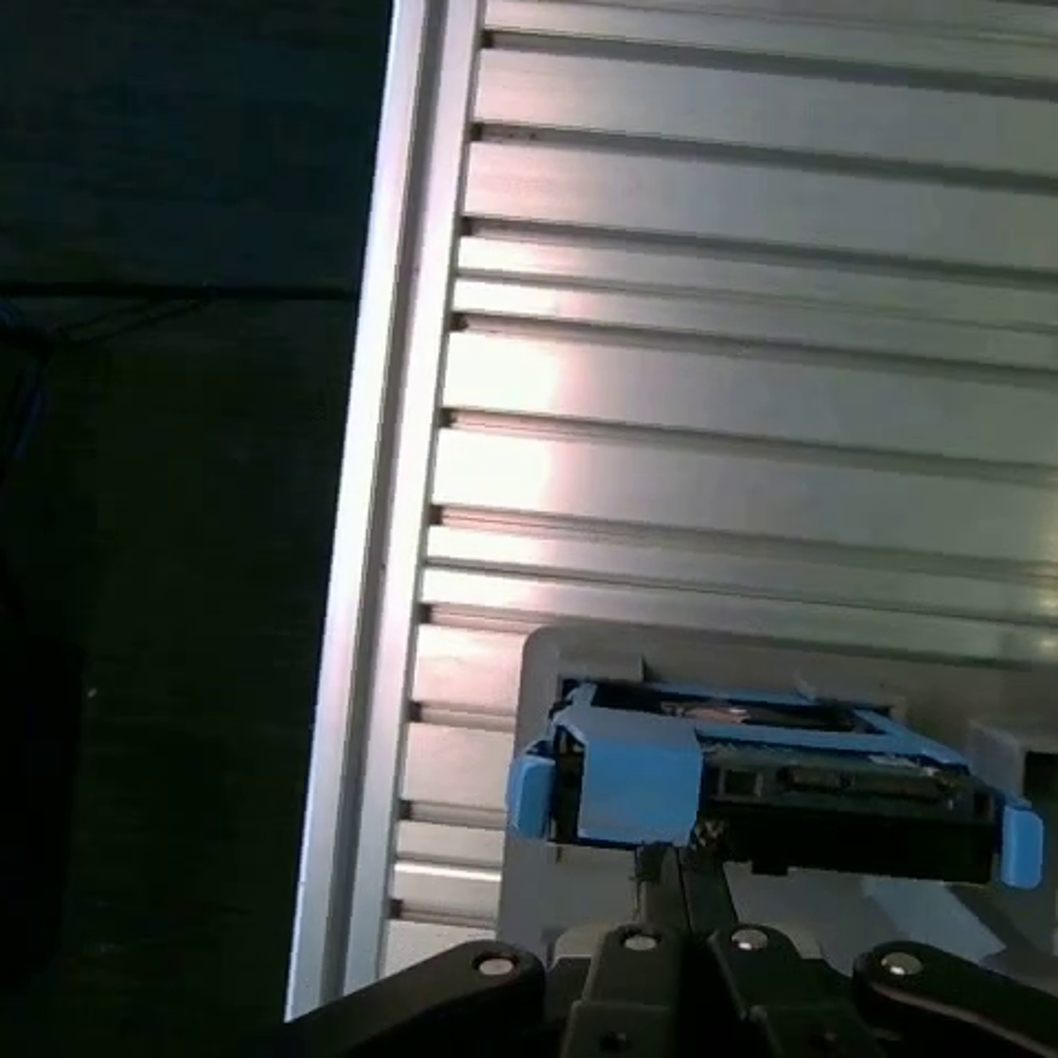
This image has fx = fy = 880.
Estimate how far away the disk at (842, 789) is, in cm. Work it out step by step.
Real span ≈ 11.4 cm
Endpoints: (515, 761), (1033, 806)
Span in pixels = sqrt((1033 - 515)^2 + (806 - 761)^2) = 520 px
Depth = focal length * real span / span in pixels = 880 * 11.4 / 520 = 19.3 cm
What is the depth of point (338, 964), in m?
0.350
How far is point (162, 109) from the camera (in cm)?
120.3
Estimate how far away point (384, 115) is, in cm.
35.7
